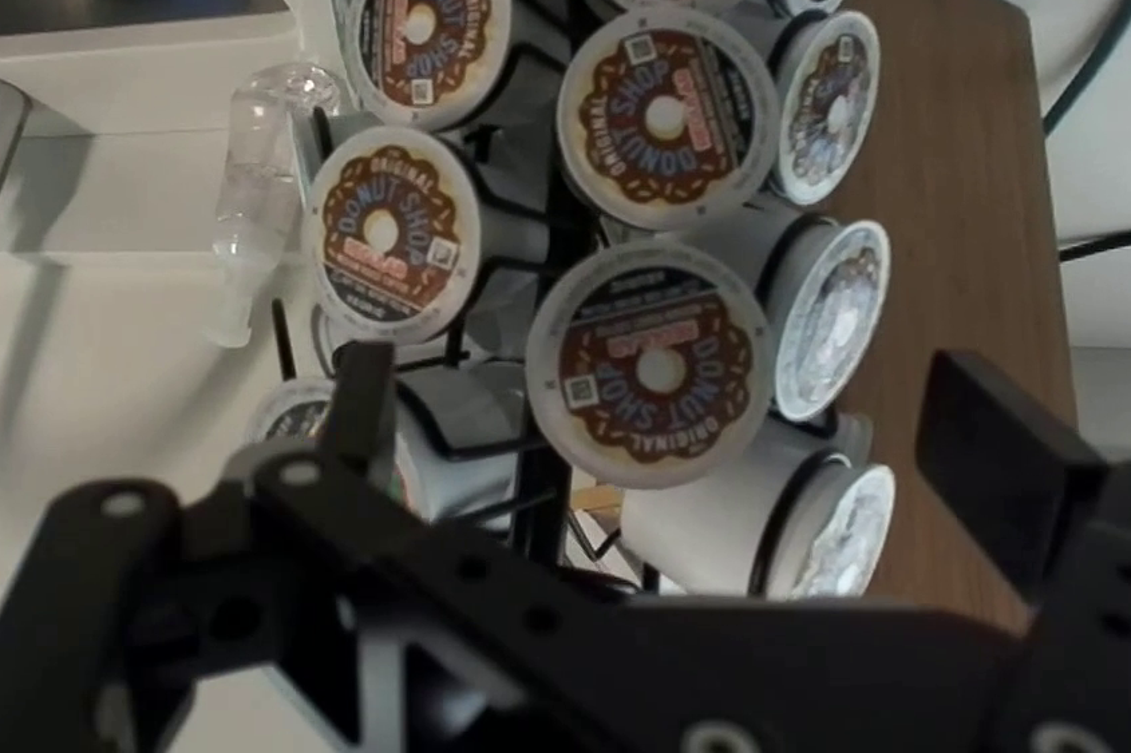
the coffee pod seen at (652, 363) width, estimated - 2.0 inches
the coffee pod seen at (652, 363) camera depth - 7.8 inches
